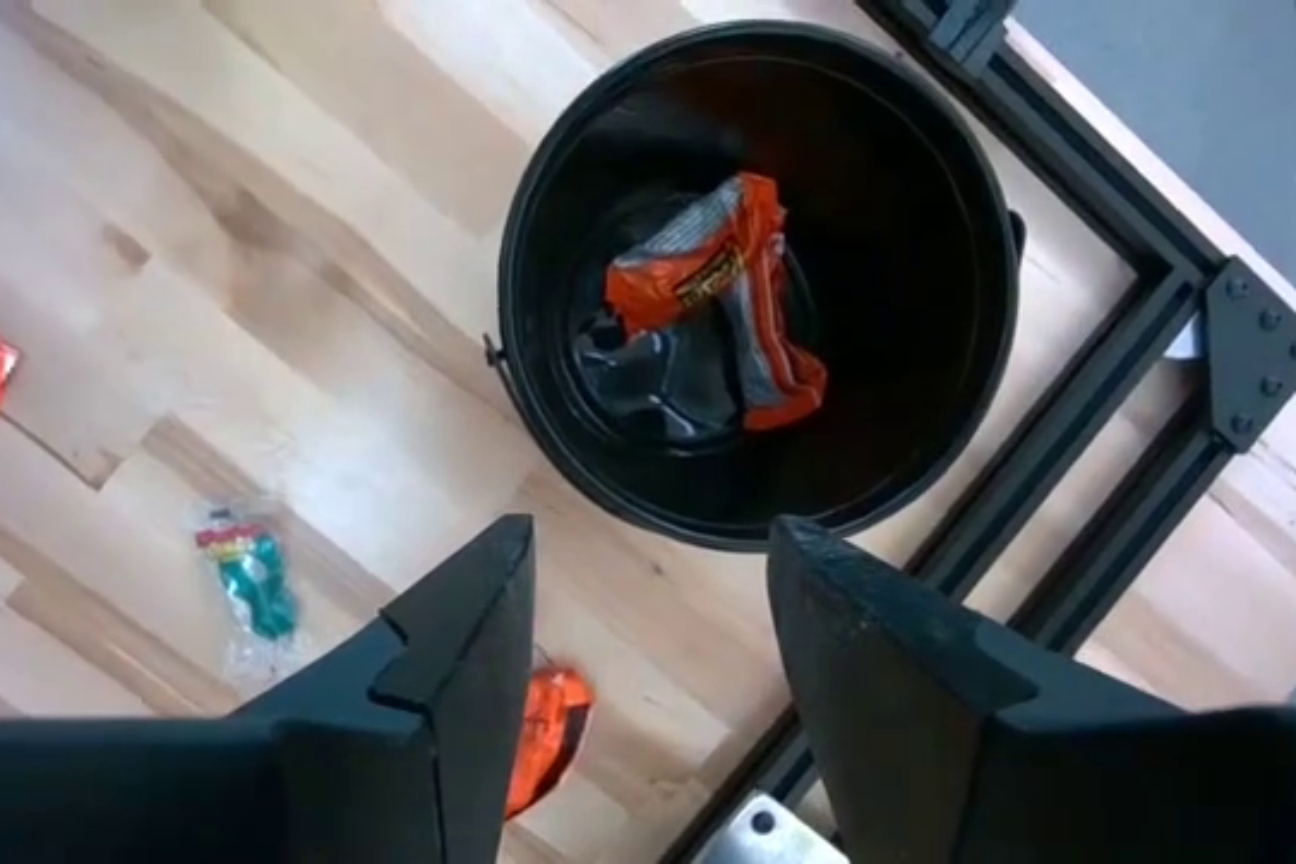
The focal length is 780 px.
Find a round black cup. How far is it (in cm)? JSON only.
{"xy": [764, 97], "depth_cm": 24.5}
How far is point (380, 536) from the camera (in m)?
0.320
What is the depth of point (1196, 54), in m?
1.225
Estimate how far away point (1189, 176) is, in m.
1.235
